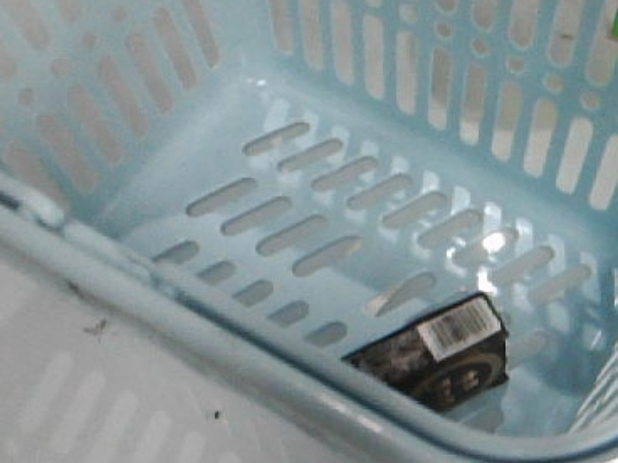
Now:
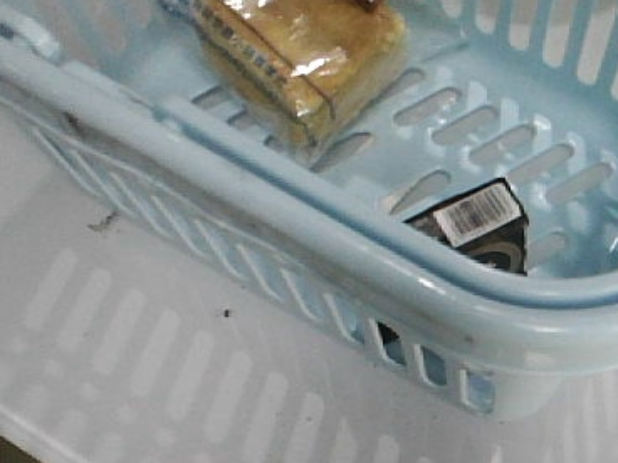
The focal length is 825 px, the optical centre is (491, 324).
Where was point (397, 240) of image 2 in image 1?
[374, 399]
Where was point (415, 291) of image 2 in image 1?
[391, 449]
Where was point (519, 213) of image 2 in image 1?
[499, 327]
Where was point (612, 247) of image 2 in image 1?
[591, 346]
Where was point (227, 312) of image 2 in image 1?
[217, 414]
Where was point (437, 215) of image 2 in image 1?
[421, 329]
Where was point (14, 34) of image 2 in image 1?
[19, 204]
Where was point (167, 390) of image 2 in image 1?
out of view
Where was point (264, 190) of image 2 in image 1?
[253, 354]
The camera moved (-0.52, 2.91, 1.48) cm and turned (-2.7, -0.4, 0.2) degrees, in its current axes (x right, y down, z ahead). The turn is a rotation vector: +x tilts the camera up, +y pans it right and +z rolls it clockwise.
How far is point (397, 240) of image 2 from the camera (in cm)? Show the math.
Match in image 1: (374, 399)
Lens distortion: small
Without the rotation = (374, 399) rotated by (2.7, 0.4, -0.2) degrees = (380, 360)
Shift in y = 360 - 240 = 120 px
Pixels from centre = 360 - 324 = 36 px
Depth = (focal length × move down - pixels from centre × move ahead) / shift = (825 × 2.91 - 36 × 1.48) / 120 = (2400.75 - 53.28) / 120 = 2347.47 / 120 = 19.6 cm
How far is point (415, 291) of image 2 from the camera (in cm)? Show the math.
Match in image 1: (391, 449)
Lens distortion: small
Without the rotation = (391, 449) rotated by (2.7, 0.4, -0.2) degrees = (398, 410)
Shift in y = 410 - 291 = 119 px
Pixels from centre = 410 - 324 = 86 px
Depth = (focal length × move down - pixels from centre × move ahead) / shift = (825 × 2.91 - 86 × 1.48) / 119 = (2400.75 - 127.28) / 119 = 2273.47 / 119 = 19.1 cm
